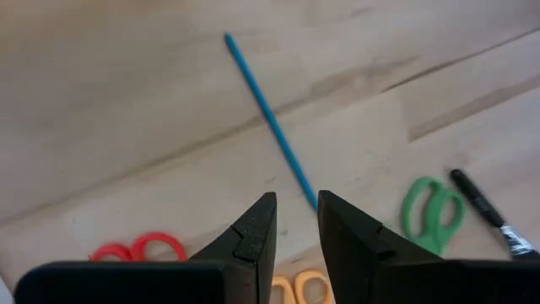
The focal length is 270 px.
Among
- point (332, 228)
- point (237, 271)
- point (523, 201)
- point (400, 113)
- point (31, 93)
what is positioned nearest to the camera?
point (237, 271)

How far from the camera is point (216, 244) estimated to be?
6.5 cm

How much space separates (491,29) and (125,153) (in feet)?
0.890

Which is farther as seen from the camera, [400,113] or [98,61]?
[400,113]

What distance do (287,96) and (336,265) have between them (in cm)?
11.7

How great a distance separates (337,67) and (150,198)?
0.146m

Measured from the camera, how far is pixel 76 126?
0.151 m

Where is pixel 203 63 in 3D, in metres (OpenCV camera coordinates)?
(-0.041, -0.054, 0.161)

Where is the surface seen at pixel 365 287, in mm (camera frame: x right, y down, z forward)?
(22, 32, 65)

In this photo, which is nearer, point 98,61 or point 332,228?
point 332,228

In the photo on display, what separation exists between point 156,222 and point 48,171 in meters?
0.065

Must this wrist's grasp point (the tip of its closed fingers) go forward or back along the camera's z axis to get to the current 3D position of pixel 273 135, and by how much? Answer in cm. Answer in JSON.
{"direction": "forward", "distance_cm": 6.9}

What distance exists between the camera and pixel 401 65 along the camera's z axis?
191 mm

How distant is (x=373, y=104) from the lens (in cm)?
19.2

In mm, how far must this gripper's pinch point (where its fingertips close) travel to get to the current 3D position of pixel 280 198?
79

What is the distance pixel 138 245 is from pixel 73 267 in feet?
0.490

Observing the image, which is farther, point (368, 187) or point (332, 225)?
point (368, 187)

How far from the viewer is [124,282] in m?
0.035

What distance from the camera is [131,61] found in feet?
0.499

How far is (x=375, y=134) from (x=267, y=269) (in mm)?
151

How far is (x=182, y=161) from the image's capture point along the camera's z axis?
168mm

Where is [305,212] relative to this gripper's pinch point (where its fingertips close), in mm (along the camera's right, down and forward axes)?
(13, 22, 84)

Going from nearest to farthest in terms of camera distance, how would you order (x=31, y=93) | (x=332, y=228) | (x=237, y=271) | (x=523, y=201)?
(x=237, y=271)
(x=332, y=228)
(x=31, y=93)
(x=523, y=201)

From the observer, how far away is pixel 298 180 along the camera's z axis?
0.188 meters

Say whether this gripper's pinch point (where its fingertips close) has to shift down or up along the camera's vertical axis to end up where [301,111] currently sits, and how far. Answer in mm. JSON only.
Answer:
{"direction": "up", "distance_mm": 48}

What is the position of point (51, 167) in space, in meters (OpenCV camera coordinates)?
(-0.124, 0.007, 0.152)

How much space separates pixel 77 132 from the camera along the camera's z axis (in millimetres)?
152
